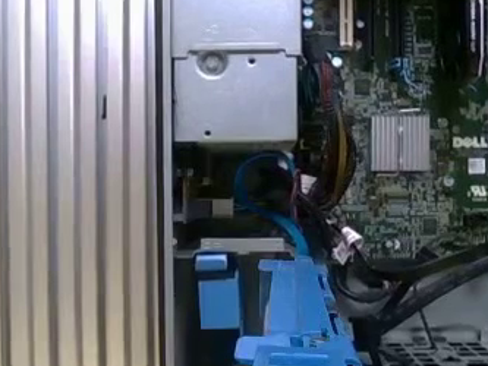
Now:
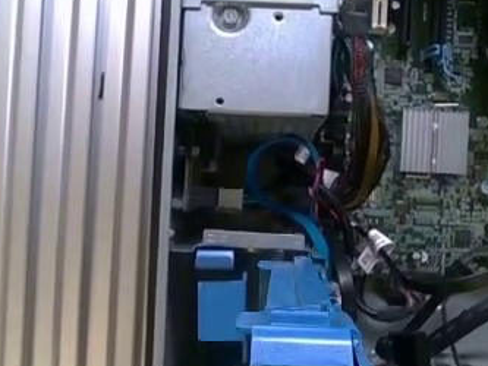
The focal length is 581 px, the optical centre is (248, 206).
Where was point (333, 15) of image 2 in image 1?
[297, 56]
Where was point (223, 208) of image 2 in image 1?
[217, 216]
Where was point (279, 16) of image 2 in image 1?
[252, 60]
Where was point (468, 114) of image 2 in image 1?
[429, 117]
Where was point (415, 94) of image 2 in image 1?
[382, 101]
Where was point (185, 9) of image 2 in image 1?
[174, 58]
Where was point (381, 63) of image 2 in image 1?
[351, 76]
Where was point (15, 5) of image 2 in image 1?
[23, 39]
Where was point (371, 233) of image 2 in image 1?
[344, 230]
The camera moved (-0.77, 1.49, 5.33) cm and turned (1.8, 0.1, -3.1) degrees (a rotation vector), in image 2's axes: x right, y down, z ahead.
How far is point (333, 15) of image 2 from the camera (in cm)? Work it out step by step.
Match in image 1: (297, 56)
Lens distortion: small
Corrected for the turn = (297, 56) rotated by (-1.8, -0.1, 3.1) degrees = (303, 78)
Parallax in y = 78 - 15 = 63 px
Pixels from centre = 78 - 206 = -128 px
Depth = (focal length · move down - pixels from centre · move ahead) / parallax = (581 · 1.49 - (-128) · 5.33) / 63 = (865.69 - (-682.24)) / 63 = 1547.93 / 63 = 24.6 cm
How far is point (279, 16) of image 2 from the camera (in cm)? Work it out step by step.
Match in image 1: (252, 60)
Lens distortion: small
Corrected for the turn = (252, 60) rotated by (-1.8, -0.1, 3.1) degrees = (258, 80)
Parallax in y = 80 - 16 = 64 px
Pixels from centre = 80 - 206 = -126 px
Depth = (focal length · move down - pixels from centre · move ahead) / parallax = (581 · 1.49 - (-126) · 5.33) / 64 = (865.69 - (-671.58)) / 64 = 1537.27 / 64 = 24.0 cm
